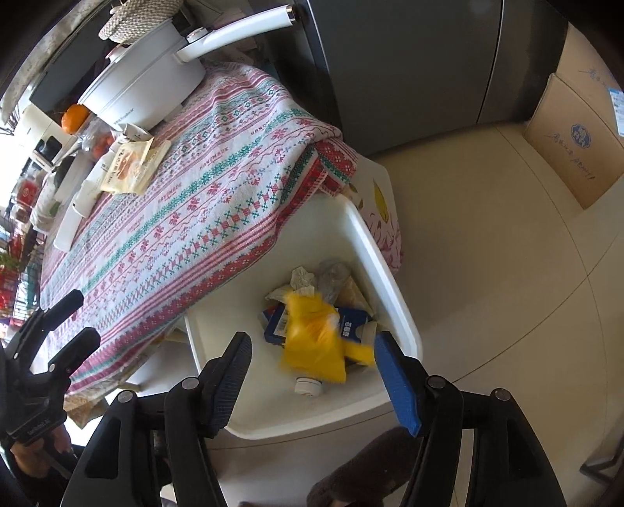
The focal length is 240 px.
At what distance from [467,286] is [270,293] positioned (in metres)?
0.39

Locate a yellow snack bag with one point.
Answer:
[312,343]

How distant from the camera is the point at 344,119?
37.6cm

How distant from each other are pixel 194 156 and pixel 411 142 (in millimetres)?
523

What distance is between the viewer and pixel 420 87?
1.069 feet

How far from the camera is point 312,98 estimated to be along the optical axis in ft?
1.47

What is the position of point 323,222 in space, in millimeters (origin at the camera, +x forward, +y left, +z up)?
(288, -13, 64)

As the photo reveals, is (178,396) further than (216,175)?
No

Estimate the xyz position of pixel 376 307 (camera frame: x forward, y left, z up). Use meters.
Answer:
(0.400, -0.108, -0.057)

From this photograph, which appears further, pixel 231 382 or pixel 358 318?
pixel 358 318

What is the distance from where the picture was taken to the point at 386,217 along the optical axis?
321mm

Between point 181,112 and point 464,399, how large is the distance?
0.49 m

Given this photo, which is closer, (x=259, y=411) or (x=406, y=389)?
(x=406, y=389)

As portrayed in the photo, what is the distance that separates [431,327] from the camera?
16.49 inches

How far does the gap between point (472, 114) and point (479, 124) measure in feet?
0.39

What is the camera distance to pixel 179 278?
0.20 metres

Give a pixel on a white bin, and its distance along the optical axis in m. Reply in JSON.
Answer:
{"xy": [394, 296], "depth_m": 0.202}

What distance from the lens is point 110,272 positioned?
246 mm

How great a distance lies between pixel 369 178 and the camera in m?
0.29
